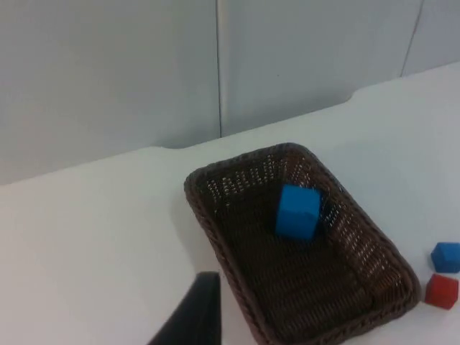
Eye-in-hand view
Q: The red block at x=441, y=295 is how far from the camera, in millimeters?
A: 517 millimeters
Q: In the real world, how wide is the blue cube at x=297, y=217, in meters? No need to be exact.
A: 0.05 meters
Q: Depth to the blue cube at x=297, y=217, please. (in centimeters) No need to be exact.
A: 56 centimeters
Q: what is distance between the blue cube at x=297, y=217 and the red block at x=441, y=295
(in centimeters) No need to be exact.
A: 19 centimeters
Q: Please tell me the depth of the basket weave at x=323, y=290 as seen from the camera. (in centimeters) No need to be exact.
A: 54 centimeters
